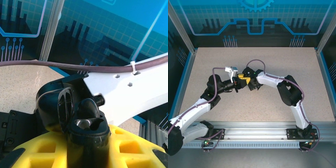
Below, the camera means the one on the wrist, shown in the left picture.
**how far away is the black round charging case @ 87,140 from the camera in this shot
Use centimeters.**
roughly 5.8 cm

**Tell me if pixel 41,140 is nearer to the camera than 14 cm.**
yes

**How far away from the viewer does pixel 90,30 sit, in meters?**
roughly 0.738 m

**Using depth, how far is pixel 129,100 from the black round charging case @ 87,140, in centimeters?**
roughly 9.4 cm

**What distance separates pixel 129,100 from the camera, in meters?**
roughly 0.140 m

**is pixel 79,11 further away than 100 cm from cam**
no

